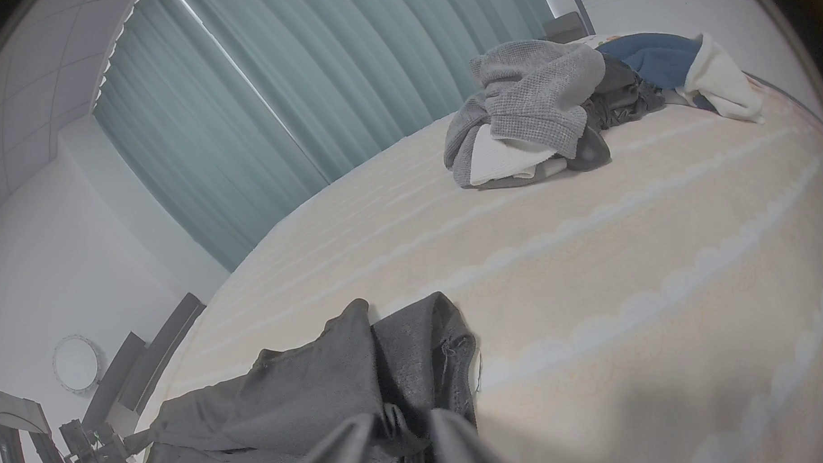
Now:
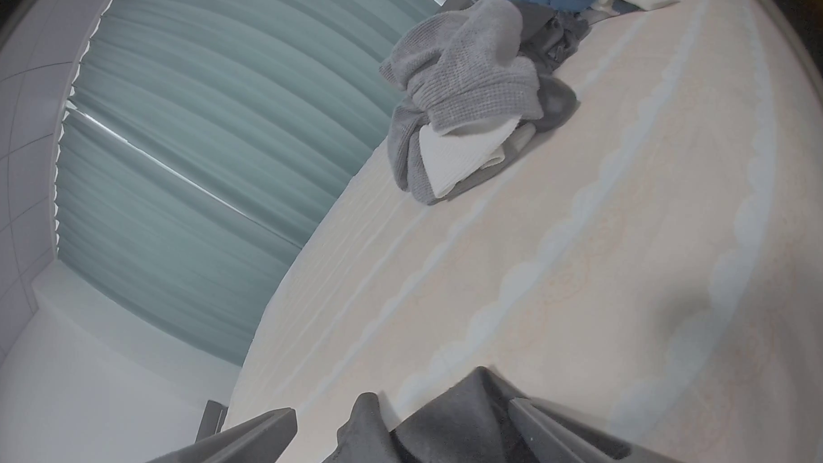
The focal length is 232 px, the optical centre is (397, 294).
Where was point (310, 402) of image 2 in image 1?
[304, 304]
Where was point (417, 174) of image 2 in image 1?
[463, 160]
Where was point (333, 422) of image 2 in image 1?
[323, 319]
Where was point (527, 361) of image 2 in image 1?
[483, 304]
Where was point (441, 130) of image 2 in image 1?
[495, 135]
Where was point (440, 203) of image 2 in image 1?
[471, 189]
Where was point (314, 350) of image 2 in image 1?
[321, 267]
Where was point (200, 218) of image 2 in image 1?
[245, 119]
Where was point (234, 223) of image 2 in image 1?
[276, 136]
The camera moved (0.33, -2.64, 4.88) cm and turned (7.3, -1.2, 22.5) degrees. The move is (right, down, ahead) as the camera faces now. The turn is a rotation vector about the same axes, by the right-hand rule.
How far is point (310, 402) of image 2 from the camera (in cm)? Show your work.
In image 1: (304, 304)
Lens distortion: too large to triangulate
Estimated depth ≈ 22.8 cm
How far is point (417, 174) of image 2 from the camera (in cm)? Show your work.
In image 1: (463, 160)
Lens distortion: too large to triangulate
Estimated depth ≈ 21.9 cm
